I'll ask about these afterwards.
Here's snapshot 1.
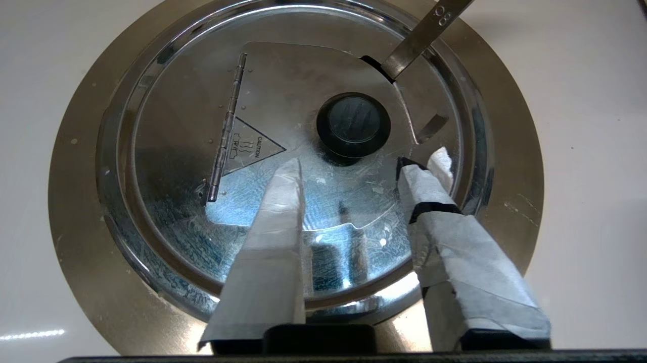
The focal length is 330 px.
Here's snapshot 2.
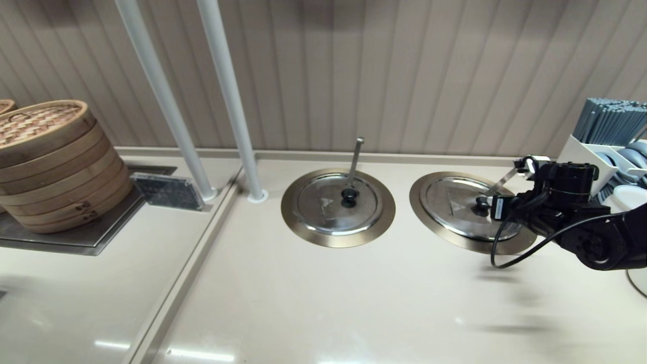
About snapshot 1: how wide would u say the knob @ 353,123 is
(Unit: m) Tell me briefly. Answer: Width-wise, the knob @ 353,123 comes in at 0.044 m.
